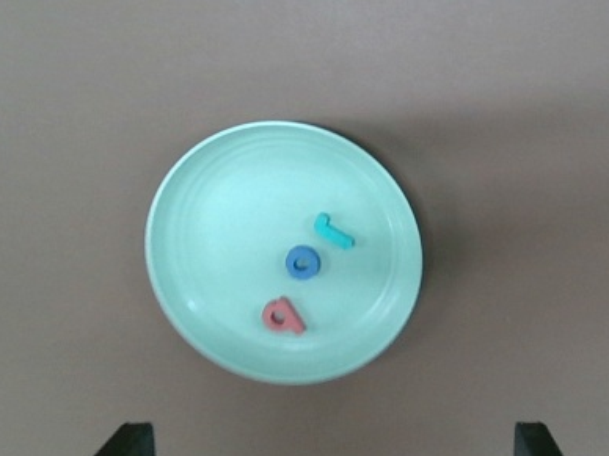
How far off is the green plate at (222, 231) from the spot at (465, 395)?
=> I'd say 0.229 metres.
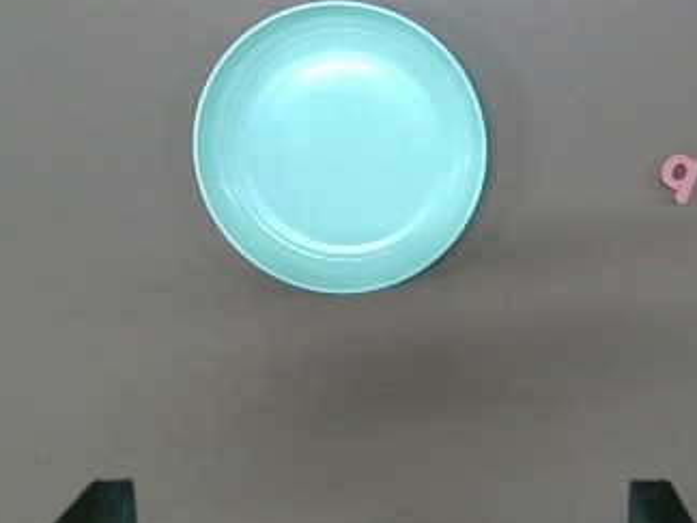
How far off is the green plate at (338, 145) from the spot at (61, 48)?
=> I'd say 0.205 metres.
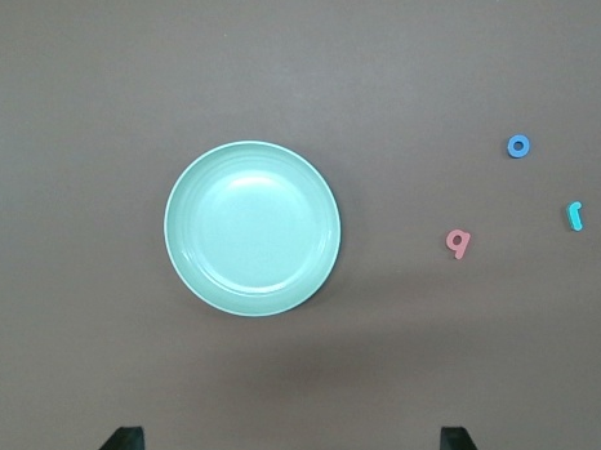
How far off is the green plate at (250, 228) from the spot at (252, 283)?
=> I'd say 0.064 metres.
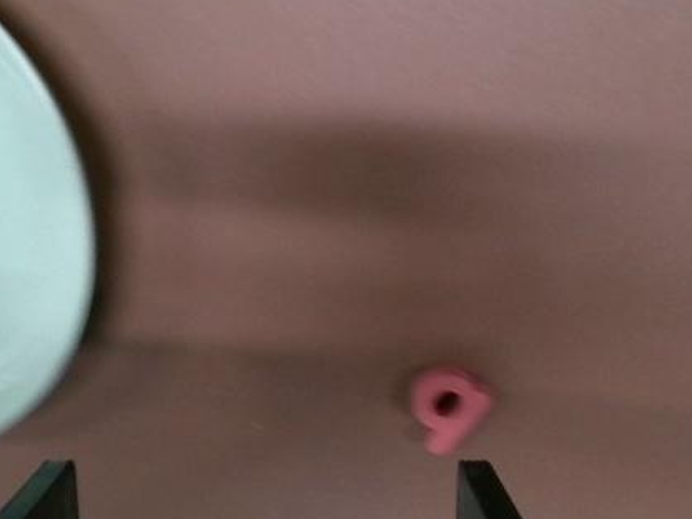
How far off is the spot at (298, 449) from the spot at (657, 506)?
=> I'd say 0.145 metres.
